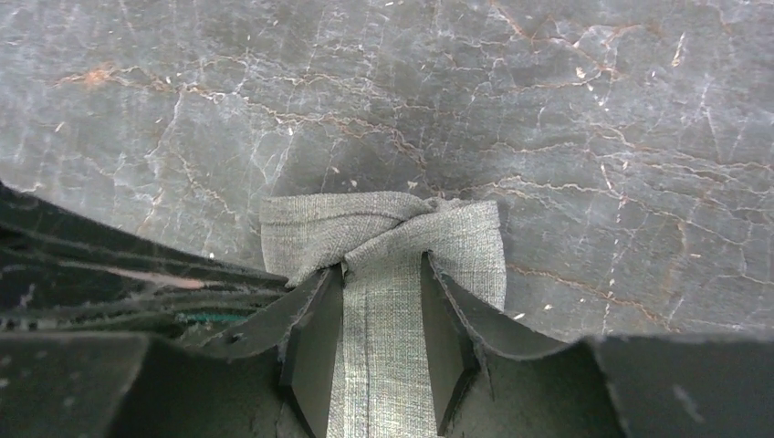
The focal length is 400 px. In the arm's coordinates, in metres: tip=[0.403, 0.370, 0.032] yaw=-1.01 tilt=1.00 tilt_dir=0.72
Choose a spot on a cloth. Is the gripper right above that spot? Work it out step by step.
Cloth: pixel (369, 230)
Going straight down, the gripper lands at: (380, 264)
Gap right in the picture ≈ -0.004 m
Gap up in the picture ≈ 0.013 m
Picture right, in the arm's axes = (cos(yaw), sin(yaw)) = (cos(-1.01), sin(-1.01)) = (0.532, -0.847)
Picture up, in the arm's axes = (-sin(yaw), cos(yaw)) = (0.847, 0.532)
Move = gap right × picture right + gap up × picture up = -0.004 × (0.532, -0.847) + 0.013 × (0.847, 0.532) = (0.009, 0.010) m
Goal = tip + move = (0.403, 0.370) + (0.009, 0.010) = (0.412, 0.380) m
Length of the move = √(0.009² + 0.010²) = 0.013 m
Lined up (within 0.02 m)? 0.013 < 0.02, so yes
